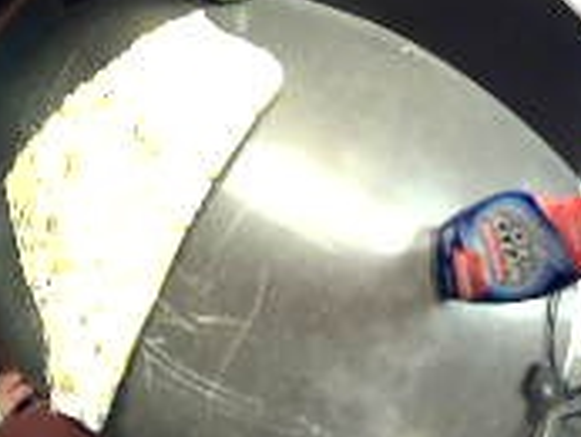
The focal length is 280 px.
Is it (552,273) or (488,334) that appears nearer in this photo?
(552,273)

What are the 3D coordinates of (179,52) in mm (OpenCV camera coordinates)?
(-153, -220, 309)

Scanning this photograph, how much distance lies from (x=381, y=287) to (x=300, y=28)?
0.378 meters

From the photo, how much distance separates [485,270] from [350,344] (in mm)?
138

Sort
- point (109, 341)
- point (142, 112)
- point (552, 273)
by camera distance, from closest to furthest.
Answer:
point (552, 273)
point (109, 341)
point (142, 112)

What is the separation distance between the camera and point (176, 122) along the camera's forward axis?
0.894 ft

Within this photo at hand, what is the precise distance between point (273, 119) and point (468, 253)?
243 mm

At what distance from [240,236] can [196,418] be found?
177mm

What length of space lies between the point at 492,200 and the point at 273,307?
21.6cm

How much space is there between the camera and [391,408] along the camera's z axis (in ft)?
0.688

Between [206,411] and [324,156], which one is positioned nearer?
[206,411]

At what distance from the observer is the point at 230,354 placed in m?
0.223

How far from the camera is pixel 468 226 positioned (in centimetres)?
21.2

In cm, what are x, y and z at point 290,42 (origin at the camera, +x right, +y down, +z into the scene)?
(-1.1, -25.0, 34.4)

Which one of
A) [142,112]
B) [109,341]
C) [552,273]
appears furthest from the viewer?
[142,112]

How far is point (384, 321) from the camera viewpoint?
23.6 centimetres

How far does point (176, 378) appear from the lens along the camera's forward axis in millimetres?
214

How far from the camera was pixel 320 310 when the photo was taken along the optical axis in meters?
0.238

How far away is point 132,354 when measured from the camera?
219 mm

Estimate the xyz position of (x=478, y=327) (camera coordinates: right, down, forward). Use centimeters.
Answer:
(20.6, 11.7, 23.7)

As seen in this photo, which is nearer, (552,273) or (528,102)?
(552,273)

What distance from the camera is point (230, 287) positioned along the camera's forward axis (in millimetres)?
242

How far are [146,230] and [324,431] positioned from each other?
0.821 feet
